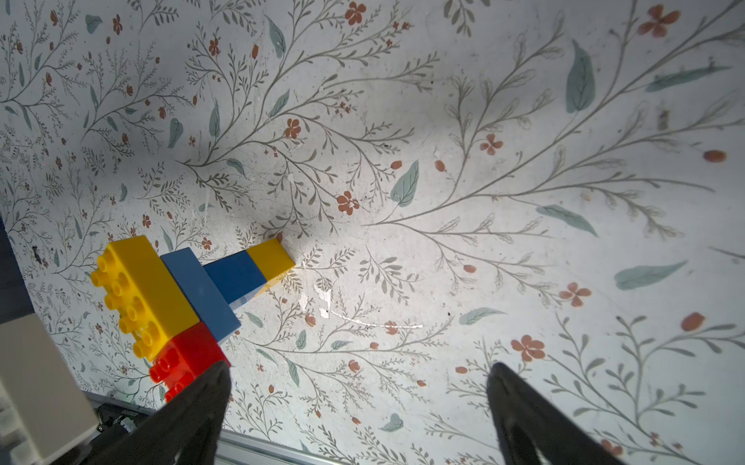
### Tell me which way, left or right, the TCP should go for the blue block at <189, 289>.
left

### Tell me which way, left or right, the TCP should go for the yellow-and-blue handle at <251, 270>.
left

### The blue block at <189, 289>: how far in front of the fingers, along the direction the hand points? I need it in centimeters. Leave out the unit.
6.8

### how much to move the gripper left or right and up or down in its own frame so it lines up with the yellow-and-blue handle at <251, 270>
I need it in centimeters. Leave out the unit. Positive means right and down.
(-9.0, 3.4)

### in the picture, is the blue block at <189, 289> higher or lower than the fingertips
Higher

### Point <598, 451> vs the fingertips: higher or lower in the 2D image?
Lower

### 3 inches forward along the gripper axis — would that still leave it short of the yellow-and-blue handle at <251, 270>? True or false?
True

